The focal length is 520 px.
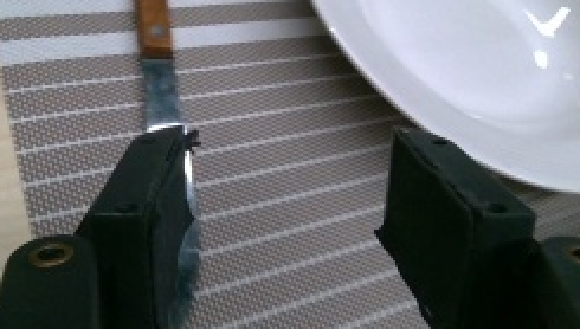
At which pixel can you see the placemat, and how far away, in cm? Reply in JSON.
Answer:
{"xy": [278, 155], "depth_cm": 20.7}

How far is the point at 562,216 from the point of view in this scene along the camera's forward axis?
9.62 inches

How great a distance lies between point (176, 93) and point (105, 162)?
1.58 inches

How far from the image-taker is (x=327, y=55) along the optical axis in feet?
0.791

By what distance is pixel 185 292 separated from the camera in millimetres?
170

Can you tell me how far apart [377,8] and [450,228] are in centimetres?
19.4

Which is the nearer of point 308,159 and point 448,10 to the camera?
point 308,159

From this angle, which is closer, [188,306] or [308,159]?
[188,306]

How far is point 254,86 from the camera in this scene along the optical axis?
21.8cm

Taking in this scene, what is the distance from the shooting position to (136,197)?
77 mm

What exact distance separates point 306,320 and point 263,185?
0.169 feet

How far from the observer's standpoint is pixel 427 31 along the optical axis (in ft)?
0.858

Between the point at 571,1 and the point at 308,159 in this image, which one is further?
the point at 571,1

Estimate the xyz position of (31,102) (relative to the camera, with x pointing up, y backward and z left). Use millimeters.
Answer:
(22, -180, 95)

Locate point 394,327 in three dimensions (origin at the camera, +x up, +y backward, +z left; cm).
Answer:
(-5.9, -19.1, -3.7)

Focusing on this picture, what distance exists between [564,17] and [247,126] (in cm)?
20.1

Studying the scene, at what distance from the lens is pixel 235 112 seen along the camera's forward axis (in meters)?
0.208

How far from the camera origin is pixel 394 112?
239 millimetres
